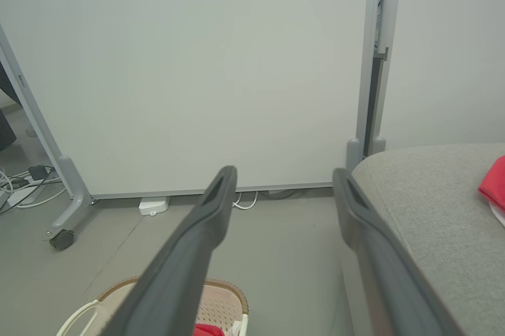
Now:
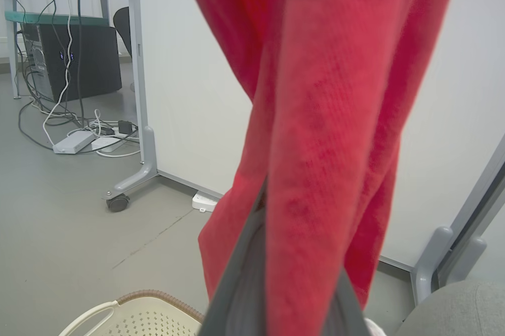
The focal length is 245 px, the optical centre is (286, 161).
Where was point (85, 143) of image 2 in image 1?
[0, 203]
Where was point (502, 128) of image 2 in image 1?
[360, 45]
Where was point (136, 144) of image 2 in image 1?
[58, 184]
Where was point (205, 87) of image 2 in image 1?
[105, 95]
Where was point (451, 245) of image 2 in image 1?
[362, 151]
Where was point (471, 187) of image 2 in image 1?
[357, 100]
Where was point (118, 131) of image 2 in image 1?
[32, 179]
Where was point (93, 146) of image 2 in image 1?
[10, 203]
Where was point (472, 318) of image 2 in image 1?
[366, 175]
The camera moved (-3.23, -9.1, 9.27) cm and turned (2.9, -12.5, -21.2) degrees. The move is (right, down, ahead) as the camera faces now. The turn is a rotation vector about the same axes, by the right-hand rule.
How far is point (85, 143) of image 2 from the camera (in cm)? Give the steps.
In image 1: (0, 203)
Lens distortion: too large to triangulate
Depth ≈ 111.7 cm
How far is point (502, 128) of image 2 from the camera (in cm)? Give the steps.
In image 1: (360, 45)
Lens distortion: too large to triangulate
Depth ≈ 49.4 cm
